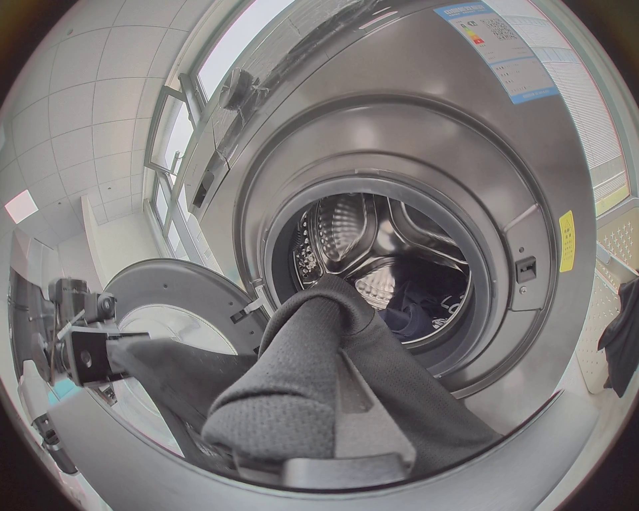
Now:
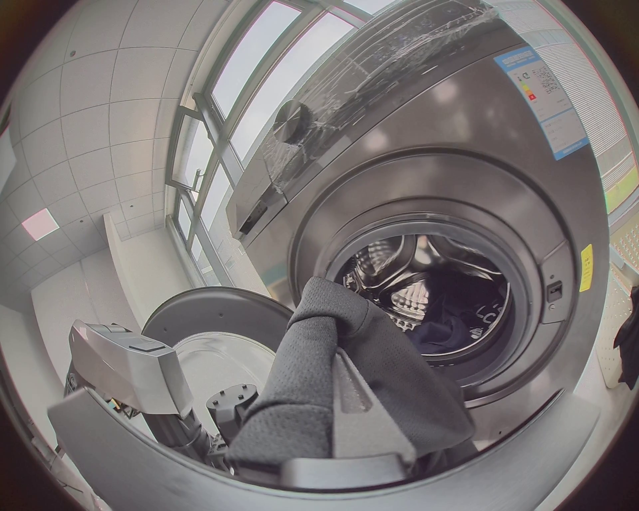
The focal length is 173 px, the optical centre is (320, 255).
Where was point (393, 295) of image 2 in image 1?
[358, 283]
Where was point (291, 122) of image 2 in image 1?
[232, 88]
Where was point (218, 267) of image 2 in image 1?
[195, 256]
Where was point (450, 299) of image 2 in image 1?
[413, 286]
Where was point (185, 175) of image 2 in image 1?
[164, 158]
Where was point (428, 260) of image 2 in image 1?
[393, 246]
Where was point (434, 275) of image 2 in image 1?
[398, 262]
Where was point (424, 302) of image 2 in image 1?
[390, 291]
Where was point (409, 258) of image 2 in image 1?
[371, 242]
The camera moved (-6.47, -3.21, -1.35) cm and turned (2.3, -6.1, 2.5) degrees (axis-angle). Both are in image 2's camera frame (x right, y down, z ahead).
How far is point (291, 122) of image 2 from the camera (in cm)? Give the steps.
Same point in image 1: (232, 88)
Lens distortion: too large to triangulate
Estimated depth ≈ 18.3 cm
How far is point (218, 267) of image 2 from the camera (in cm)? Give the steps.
Same point in image 1: (195, 256)
Lens distortion: too large to triangulate
Estimated depth ≈ 243.3 cm
